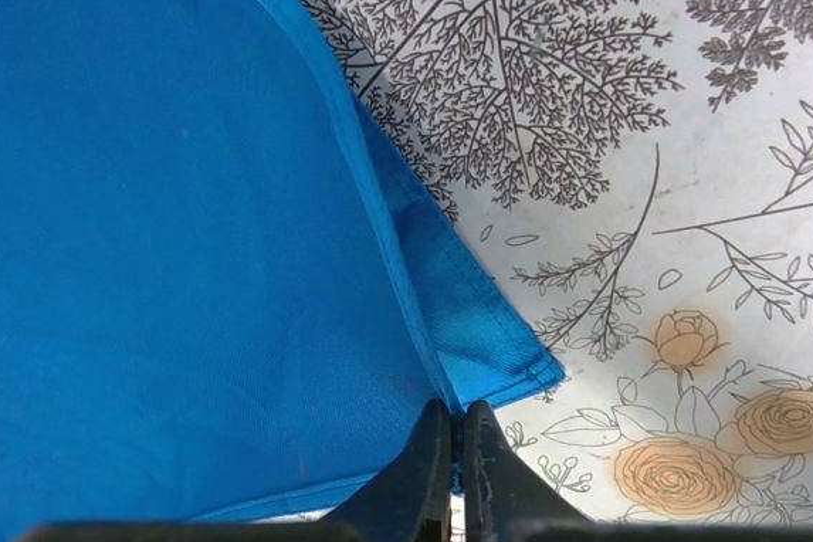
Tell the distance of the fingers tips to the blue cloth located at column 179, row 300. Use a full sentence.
From the fingertips, the distance to the blue cloth comes to 12.4 cm.
